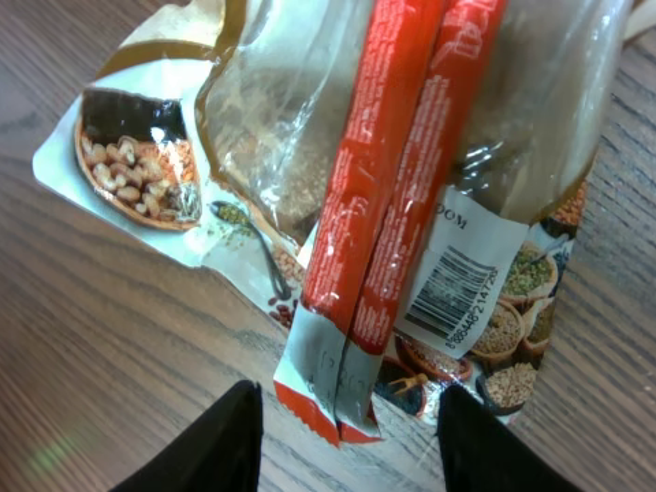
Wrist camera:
Estimate depth: point <406, 174>.
a) 5 cm b) 9 cm
Answer: b
How far apart, point to point, are point <238, 81> and point <197, 219>? Roughly is fine.
Answer: 4 cm
the depth at point <197, 219>?
a) 19 cm b) 13 cm
Answer: b
Point <51, 315> — depth?
a) 10 cm b) 20 cm c) 5 cm
Answer: b
